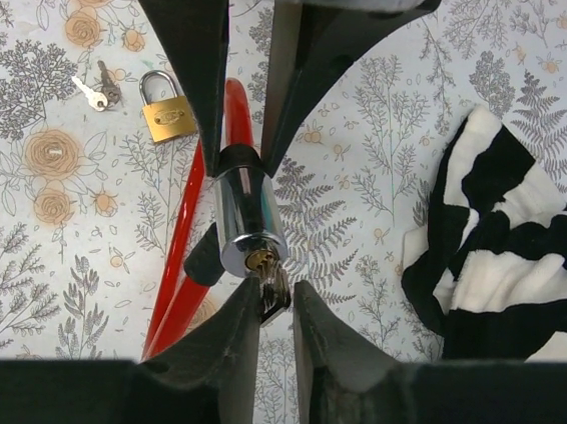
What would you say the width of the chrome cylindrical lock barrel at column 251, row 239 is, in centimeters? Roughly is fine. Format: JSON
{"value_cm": 2}
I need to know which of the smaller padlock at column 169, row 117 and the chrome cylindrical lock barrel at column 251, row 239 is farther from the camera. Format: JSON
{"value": "smaller padlock"}
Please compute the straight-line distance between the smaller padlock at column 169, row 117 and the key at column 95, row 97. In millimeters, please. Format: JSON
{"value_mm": 61}
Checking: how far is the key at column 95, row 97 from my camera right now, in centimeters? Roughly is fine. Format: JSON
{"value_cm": 35}
